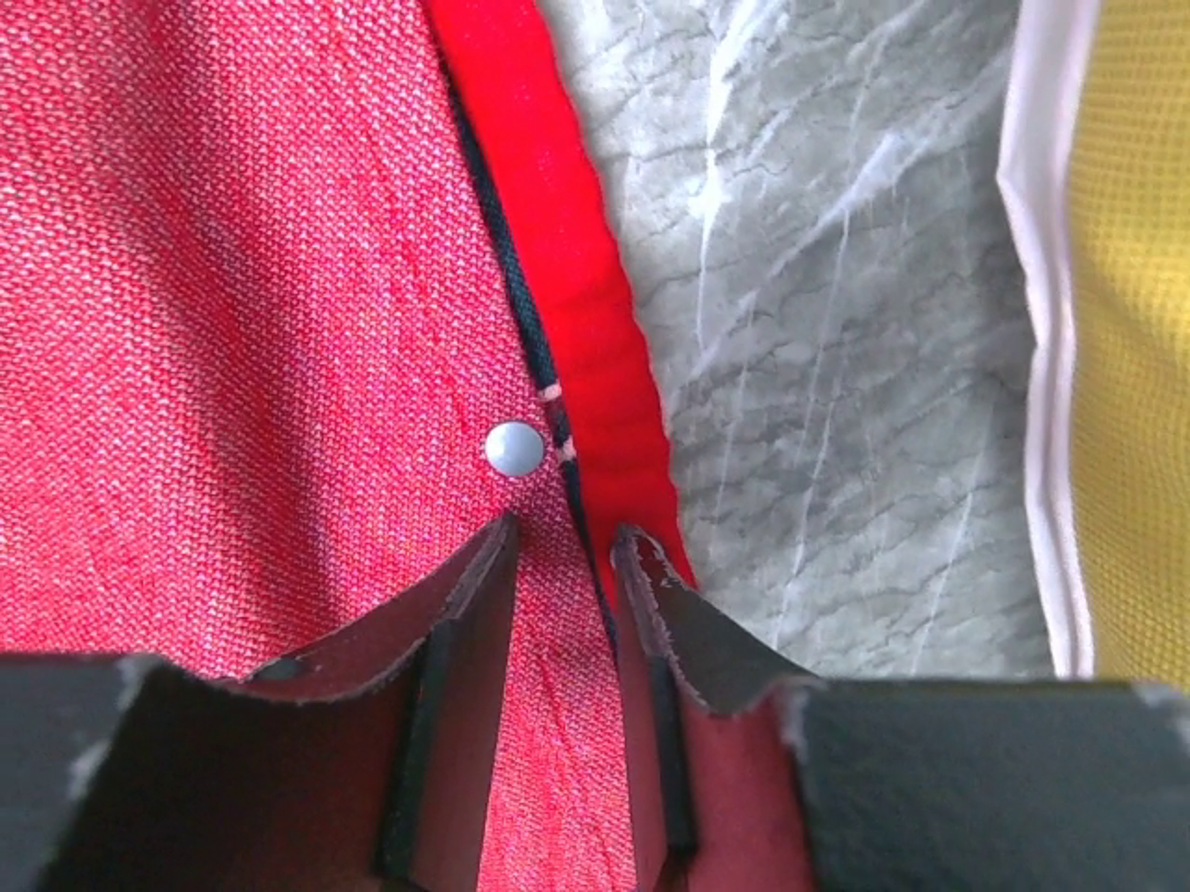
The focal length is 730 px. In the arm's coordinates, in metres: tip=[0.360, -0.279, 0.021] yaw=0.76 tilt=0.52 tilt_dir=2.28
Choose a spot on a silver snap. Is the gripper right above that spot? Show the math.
Silver snap: at (512, 446)
Going straight down, the gripper lands at: (563, 537)
Error right in the picture ≈ -0.010 m
Error up in the picture ≈ 0.020 m
Picture right, in the arm's axes = (cos(yaw), sin(yaw)) = (cos(0.76), sin(0.76)) = (0.725, 0.689)
Picture up, in the arm's axes = (-sin(yaw), cos(yaw)) = (-0.689, 0.725)
Move = error right × picture right + error up × picture up = -0.010 × (0.725, 0.689) + 0.020 × (-0.689, 0.725) = (-0.021, 0.008) m
Goal = tip + move = (0.360, -0.279) + (-0.021, 0.008) = (0.339, -0.271) m
Length of the move = √((-0.021)² + 0.008²) = 0.022 m
Lined up (within 0.02 m)? 0.022 ≥ 0.02, so no
